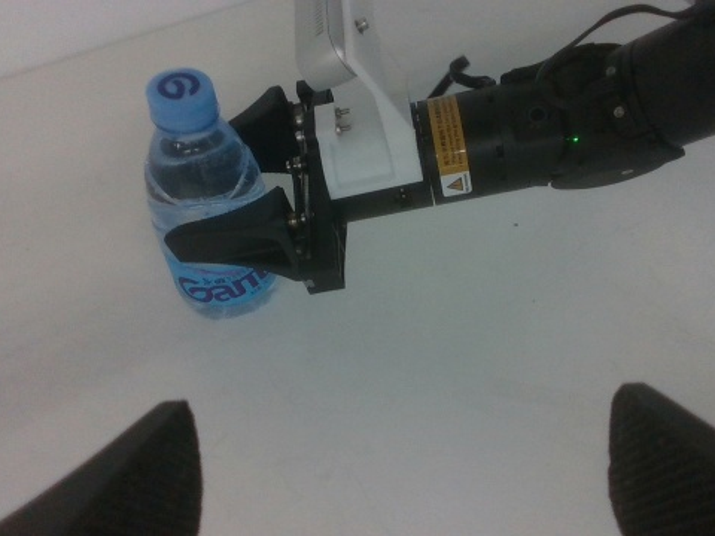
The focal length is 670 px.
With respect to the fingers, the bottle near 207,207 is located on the left.
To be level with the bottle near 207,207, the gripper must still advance 227 millimetres.
